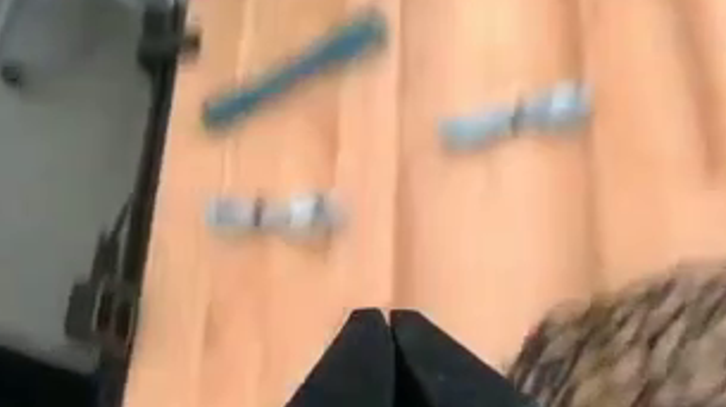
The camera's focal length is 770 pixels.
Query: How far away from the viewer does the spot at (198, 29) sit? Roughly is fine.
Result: Maybe 27 in.
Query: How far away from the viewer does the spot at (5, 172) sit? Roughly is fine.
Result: Maybe 70 in.
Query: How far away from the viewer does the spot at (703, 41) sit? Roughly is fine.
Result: Maybe 22 in.
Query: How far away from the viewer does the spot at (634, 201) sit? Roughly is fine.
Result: Maybe 21 in.
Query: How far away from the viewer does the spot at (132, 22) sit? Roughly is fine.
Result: Maybe 74 in.
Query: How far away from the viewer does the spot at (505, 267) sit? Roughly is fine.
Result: Maybe 21 in.
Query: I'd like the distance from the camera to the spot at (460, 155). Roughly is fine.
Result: Roughly 23 in.
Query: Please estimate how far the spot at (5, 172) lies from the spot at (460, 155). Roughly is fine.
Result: I'd say 59 in.
